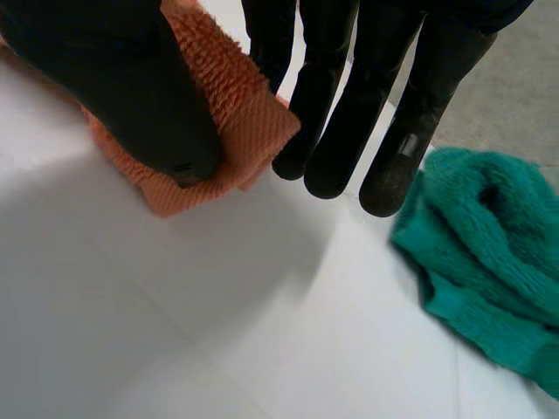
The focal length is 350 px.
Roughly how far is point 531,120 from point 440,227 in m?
0.43

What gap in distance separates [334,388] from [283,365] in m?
0.02

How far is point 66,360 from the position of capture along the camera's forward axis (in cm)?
8.7

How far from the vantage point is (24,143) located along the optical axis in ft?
0.38

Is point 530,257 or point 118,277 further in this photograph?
point 530,257

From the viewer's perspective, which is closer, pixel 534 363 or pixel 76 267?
pixel 76 267

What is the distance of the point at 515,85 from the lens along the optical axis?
49.0 centimetres

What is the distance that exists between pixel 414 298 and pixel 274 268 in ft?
0.34

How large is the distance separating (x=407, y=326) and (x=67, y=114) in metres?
0.19

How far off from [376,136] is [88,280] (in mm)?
321

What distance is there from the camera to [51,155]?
0.12m

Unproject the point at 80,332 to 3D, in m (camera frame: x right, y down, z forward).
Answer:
(-0.053, 0.034, 0.093)

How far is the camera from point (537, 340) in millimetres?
189

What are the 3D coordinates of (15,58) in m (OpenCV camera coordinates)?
(-0.102, -0.058, 0.134)

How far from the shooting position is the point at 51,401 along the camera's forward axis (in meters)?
0.08

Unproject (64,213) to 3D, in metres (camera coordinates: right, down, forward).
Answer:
(-0.068, 0.002, 0.110)

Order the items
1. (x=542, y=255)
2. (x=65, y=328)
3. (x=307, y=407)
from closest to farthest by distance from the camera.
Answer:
(x=65, y=328)
(x=307, y=407)
(x=542, y=255)

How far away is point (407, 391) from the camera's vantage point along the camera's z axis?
15.3 cm

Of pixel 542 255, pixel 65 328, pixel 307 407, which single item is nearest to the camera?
pixel 65 328

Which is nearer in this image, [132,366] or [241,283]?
[132,366]

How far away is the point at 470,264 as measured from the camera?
18.9cm

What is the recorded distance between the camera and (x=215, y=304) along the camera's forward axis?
0.12 metres

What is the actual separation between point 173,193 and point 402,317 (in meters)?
0.14
